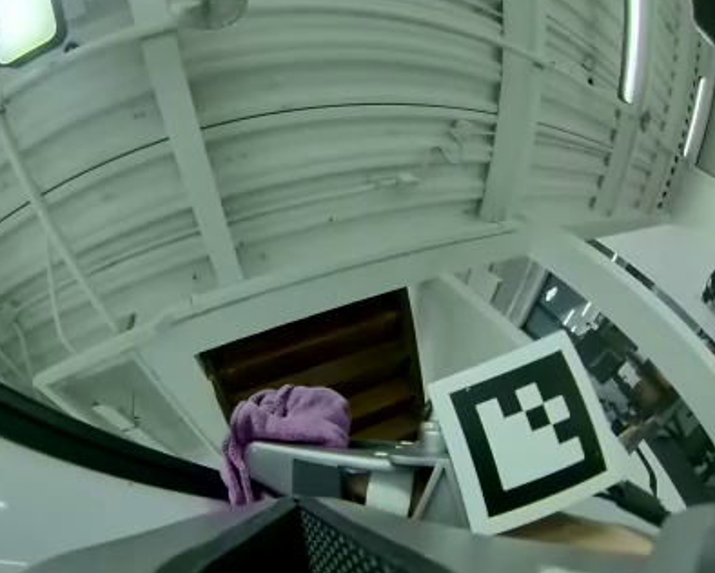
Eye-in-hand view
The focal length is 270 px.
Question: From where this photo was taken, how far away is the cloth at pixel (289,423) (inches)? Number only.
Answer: 5.8

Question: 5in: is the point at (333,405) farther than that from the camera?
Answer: yes

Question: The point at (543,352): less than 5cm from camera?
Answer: no

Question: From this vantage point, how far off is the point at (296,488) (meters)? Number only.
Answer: 0.119

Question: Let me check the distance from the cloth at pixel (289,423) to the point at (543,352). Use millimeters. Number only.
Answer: 139

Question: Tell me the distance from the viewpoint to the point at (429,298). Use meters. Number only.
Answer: 1.763

